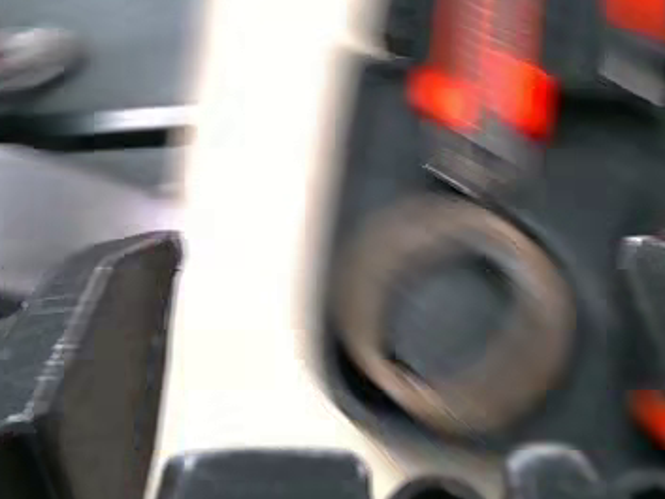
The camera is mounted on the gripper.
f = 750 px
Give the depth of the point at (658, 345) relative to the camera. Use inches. Close to 3.7 inches.
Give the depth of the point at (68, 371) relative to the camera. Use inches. Close to 2.5 inches.
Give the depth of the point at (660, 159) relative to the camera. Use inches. Close to 7.1 inches.
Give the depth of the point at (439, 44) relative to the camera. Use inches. Close to 8.2 inches.
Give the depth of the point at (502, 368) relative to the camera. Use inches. Close to 6.6 inches.
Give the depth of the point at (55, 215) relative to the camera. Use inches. Close to 15.6 inches.
